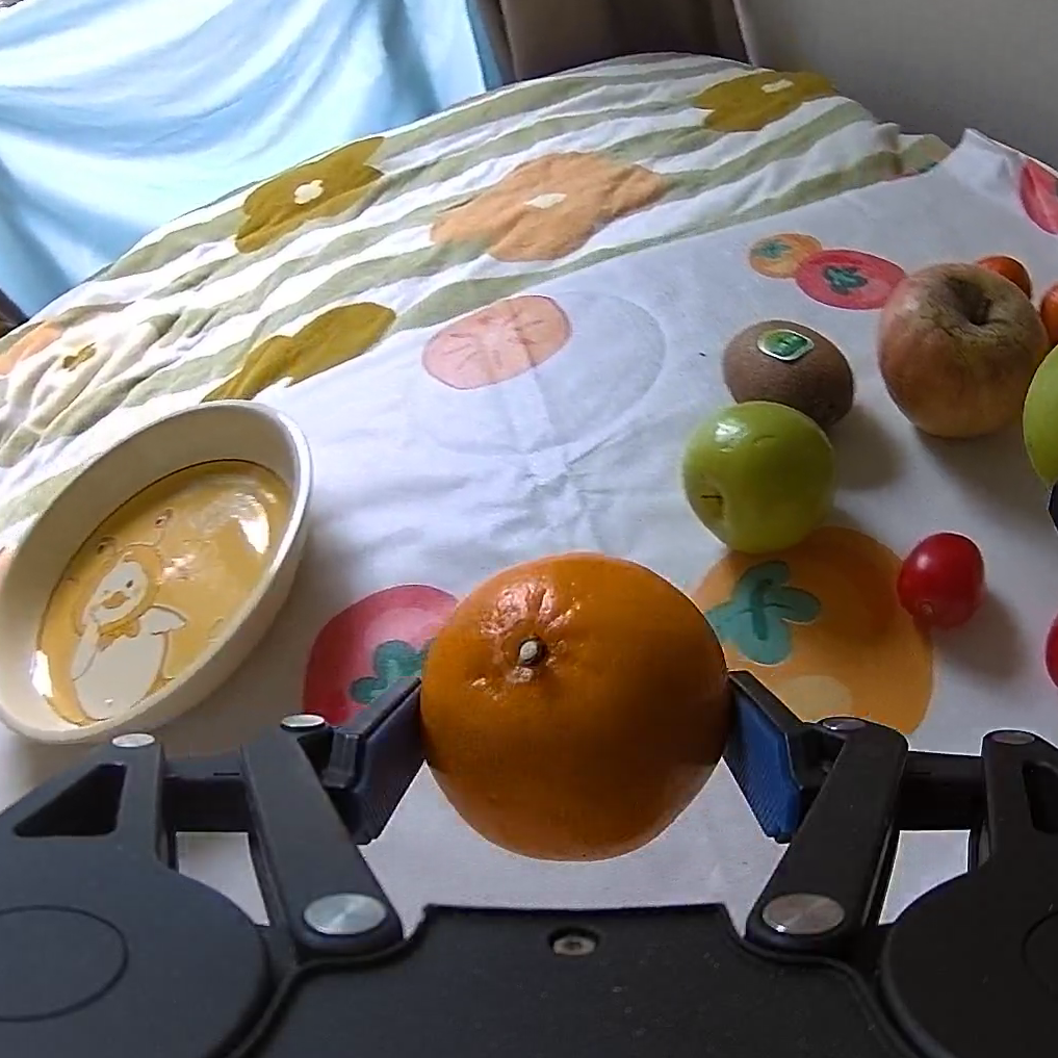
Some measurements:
1. If you numbered the small red fruit located at (943, 575) and the green apple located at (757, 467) from right to left, which would get number 1: the green apple or the small red fruit located at (943, 575)?
the small red fruit
2. Would turning the camera right swing it toward or away from the green apple?
toward
3. Which word should not go in the gap of 'in real life, the orange located at (573, 684) is ___ than the small red fruit located at (943, 575)', bigger or smaller?
smaller
4. If the robot kept only the left half of the image, would the small red fruit located at (943, 575) still be visible?
no
5. Held at the same distance in front of a wrist camera, which would block less of the view, the green apple or the small red fruit located at (943, 575)?
the small red fruit
